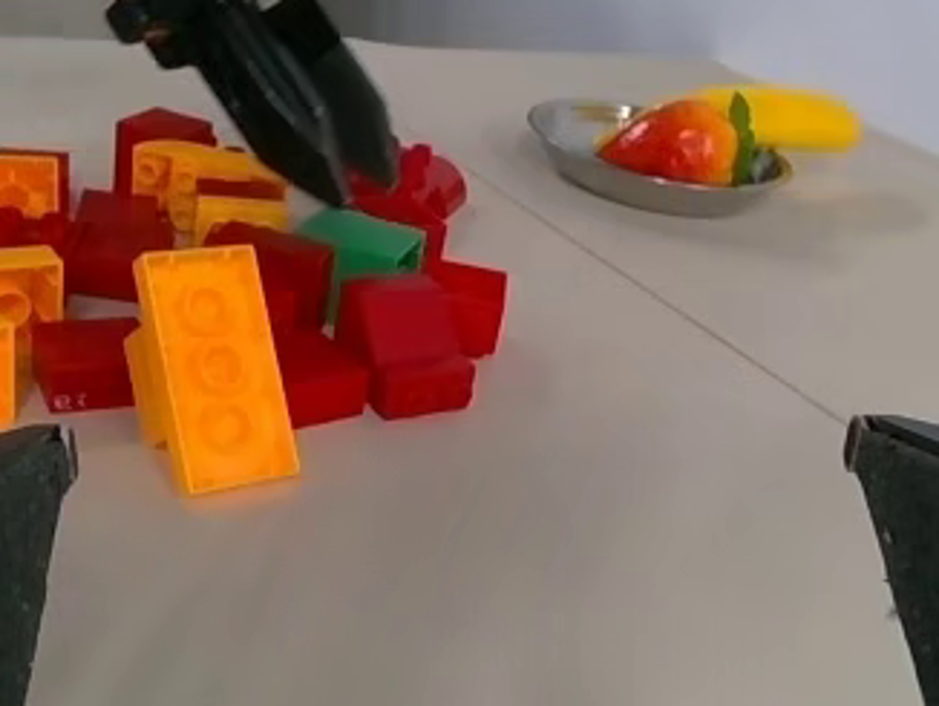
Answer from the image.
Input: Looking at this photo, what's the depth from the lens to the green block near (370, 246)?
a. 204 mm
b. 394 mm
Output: b.
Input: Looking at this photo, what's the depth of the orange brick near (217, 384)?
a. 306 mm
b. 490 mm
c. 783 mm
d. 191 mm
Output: a.
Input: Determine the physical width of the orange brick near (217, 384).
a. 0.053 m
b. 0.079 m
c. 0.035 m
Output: c.
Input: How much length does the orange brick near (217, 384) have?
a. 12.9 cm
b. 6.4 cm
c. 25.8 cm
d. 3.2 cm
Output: b.
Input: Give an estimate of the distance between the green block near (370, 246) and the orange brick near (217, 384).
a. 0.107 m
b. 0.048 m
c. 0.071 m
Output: a.
